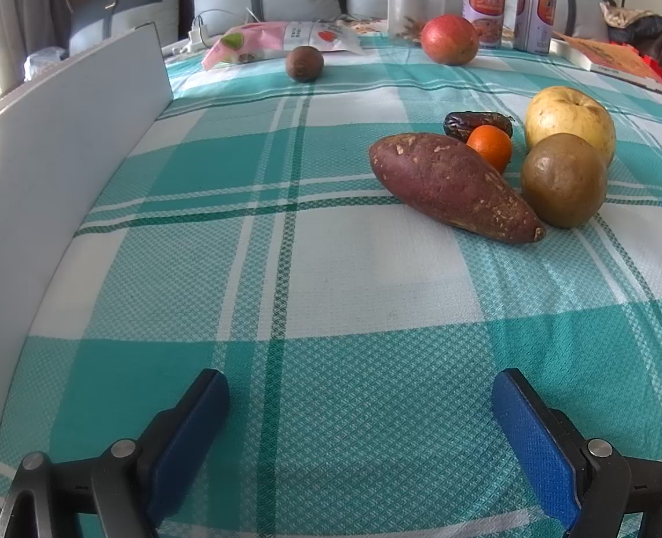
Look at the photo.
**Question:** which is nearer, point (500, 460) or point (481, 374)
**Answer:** Point (500, 460).

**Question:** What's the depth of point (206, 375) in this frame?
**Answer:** 10.6 centimeters.

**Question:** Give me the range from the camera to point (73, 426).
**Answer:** 10.9 centimeters.

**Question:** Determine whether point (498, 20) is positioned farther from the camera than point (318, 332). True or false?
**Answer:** True.

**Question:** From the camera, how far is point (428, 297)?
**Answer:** 13.7 centimeters.

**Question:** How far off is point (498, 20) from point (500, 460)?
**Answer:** 56.0 centimeters.

